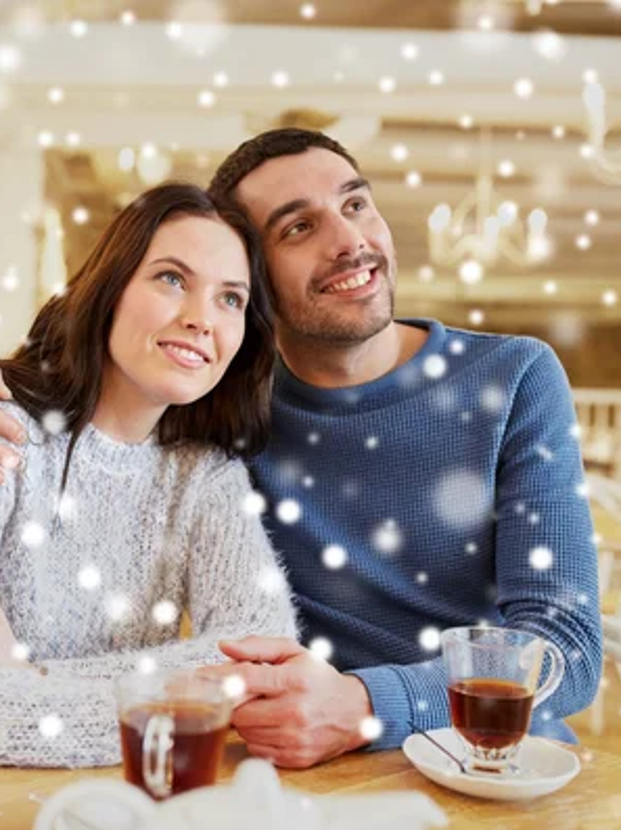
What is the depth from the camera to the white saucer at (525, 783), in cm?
95.8
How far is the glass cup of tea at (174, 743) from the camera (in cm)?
81.8
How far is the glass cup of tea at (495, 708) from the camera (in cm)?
95.5
